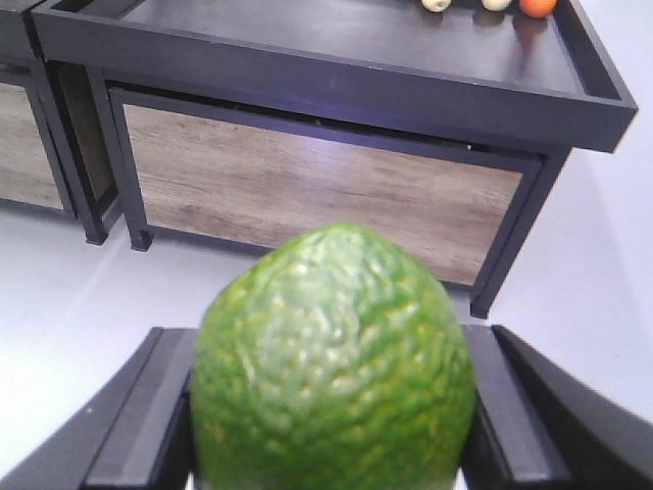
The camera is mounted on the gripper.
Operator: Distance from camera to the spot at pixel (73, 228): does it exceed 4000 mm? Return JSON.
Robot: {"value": false}
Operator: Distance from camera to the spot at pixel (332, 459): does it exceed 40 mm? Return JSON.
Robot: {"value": true}
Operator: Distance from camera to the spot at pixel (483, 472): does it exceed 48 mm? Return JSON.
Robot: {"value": true}
